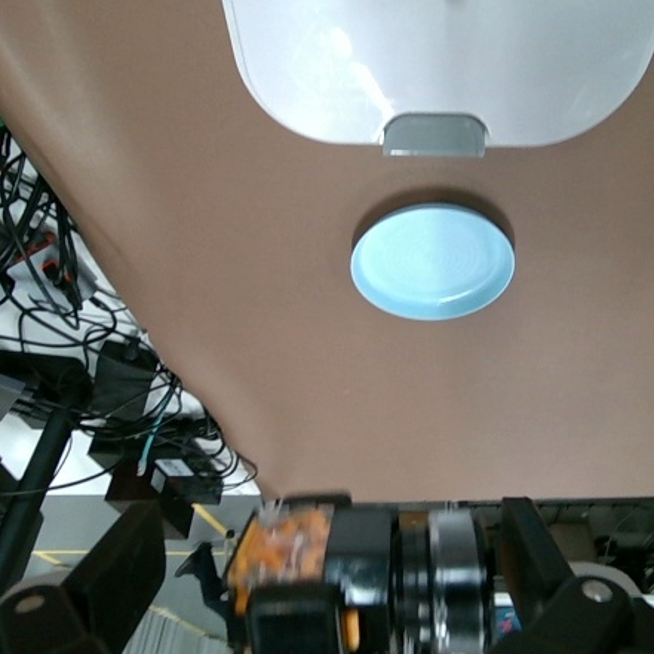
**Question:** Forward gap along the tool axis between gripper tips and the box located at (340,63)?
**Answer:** 186 millimeters more.

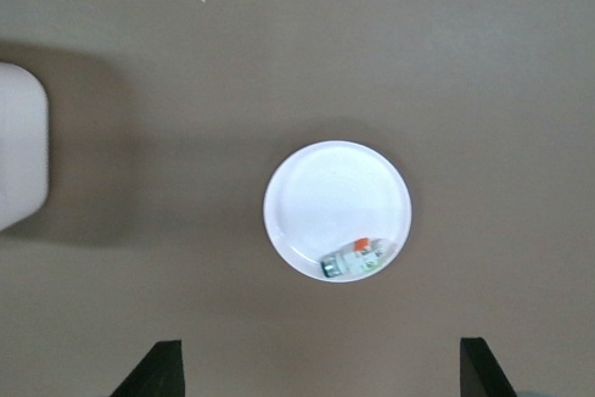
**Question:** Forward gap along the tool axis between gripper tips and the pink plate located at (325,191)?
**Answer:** 442 millimeters more.

